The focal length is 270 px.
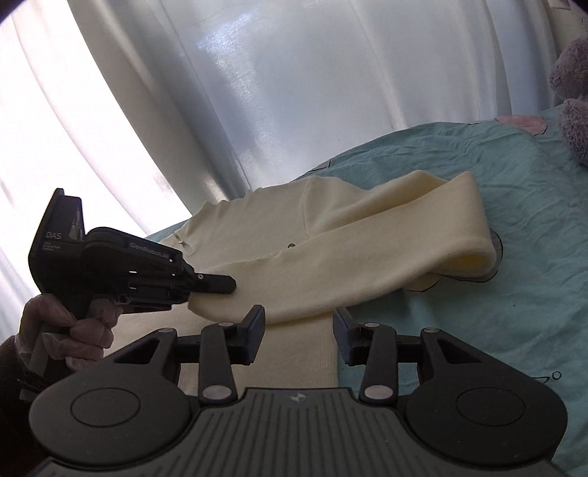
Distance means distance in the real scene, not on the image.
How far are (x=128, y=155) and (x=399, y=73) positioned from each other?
0.612 metres

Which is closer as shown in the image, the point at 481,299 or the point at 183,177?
the point at 481,299

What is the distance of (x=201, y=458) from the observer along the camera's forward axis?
0.036m

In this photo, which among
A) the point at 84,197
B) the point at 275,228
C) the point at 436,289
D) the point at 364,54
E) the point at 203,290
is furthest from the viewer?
the point at 84,197

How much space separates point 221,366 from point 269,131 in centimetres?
51.7

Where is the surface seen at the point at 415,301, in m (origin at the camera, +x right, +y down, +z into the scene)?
(0.089, 0.041, 0.191)

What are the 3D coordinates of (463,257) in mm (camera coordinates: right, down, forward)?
(119, 7, 172)

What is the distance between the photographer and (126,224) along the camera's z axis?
671 mm

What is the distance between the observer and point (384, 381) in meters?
0.061

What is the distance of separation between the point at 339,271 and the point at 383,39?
43.5 centimetres

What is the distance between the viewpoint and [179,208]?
0.632 metres

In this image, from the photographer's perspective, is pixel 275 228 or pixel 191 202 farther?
pixel 191 202

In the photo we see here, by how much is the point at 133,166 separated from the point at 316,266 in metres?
0.564

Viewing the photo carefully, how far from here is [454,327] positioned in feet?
0.530

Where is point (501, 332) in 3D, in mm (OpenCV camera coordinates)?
(135, 56, 139)

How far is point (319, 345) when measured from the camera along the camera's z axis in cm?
19.5

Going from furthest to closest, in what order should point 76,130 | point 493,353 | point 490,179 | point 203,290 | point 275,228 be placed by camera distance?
point 76,130 > point 275,228 > point 490,179 > point 203,290 > point 493,353

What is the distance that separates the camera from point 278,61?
41.6 cm

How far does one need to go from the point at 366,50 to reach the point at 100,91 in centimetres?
54.7

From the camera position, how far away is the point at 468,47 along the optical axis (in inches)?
13.25

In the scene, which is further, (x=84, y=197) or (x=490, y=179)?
(x=84, y=197)

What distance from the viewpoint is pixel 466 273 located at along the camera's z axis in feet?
0.587

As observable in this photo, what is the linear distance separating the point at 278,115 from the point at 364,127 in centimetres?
17.0
